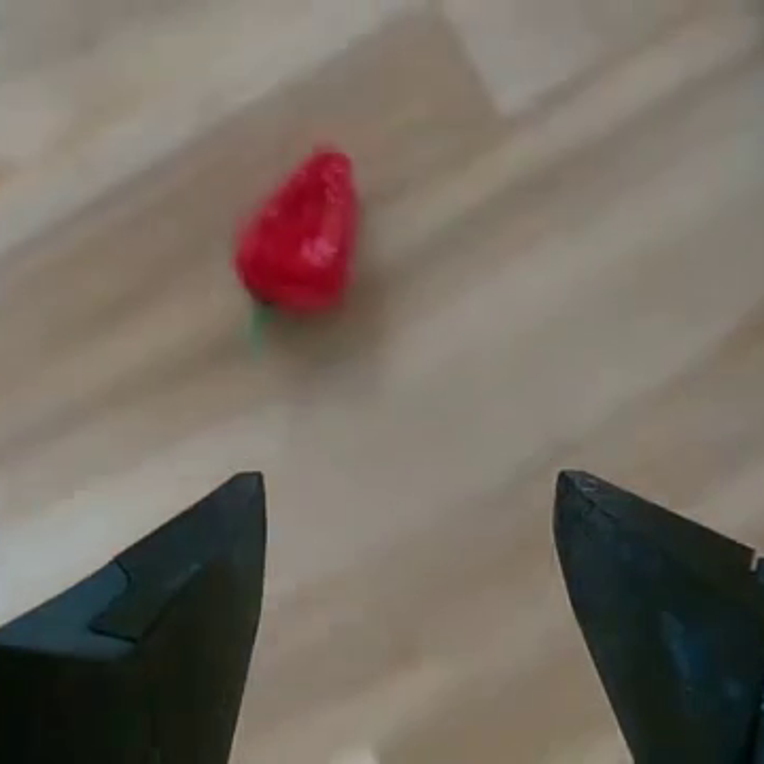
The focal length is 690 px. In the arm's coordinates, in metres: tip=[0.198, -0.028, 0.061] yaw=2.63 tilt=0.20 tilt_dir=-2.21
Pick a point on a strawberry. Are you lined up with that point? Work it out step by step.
Strawberry: at (302, 234)
Going straight down, the gripper lands at: (391, 405)
Offset right in the image ~ -0.023 m
Offset up in the image ~ 0.043 m
Image right, in the arm's axes = (cos(yaw), sin(yaw)) = (cos(2.63), sin(2.63)) = (-0.872, 0.490)
Image up, in the arm's axes = (-sin(yaw), cos(yaw)) = (-0.490, -0.872)
Move = offset right * image right + offset up * image up = -0.023 * (-0.872, 0.490) + 0.043 * (-0.490, -0.872) = (-0.001, -0.049) m
Target = tip + move = (0.198, -0.028) + (-0.001, -0.049) = (0.197, -0.077) m
Length of the move = sqrt((-0.001)**2 + (-0.049)**2) = 0.049 m
Lined up (within 0.02 m)? 0.049 >= 0.02, so no
